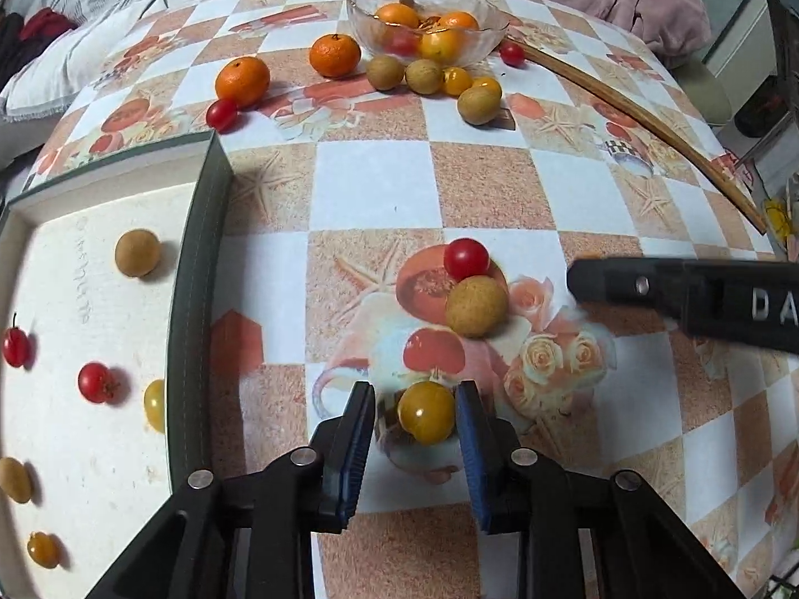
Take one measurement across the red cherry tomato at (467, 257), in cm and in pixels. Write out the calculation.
Physical span ~ 2.1 cm
Edges: (443, 263), (488, 252)
Span in pixels = sqrt((488 - 443)**2 + (263 - 252)**2) = 46 px
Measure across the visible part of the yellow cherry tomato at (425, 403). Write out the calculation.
Physical span ~ 2.2 cm
Edges: (425, 380), (425, 445)
Span in pixels = 445 - 380 = 65 px
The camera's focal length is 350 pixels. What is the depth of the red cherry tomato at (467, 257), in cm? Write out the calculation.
Depth = focal length * physical span / span in pixels = 350 * 2.1 / 46 = 16.0 cm
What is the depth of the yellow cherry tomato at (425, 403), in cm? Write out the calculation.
Depth = focal length * physical span / span in pixels = 350 * 2.2 / 65 = 11.8 cm
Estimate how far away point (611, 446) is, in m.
0.140
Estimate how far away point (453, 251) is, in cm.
14.8
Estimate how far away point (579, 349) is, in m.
0.156
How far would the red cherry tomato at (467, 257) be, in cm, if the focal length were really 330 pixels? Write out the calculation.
Depth = focal length * physical span / span in pixels = 330 * 2.1 / 46 = 15.1 cm
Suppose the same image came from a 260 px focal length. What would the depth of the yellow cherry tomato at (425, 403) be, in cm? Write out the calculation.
Depth = focal length * physical span / span in pixels = 260 * 2.2 / 65 = 8.8 cm
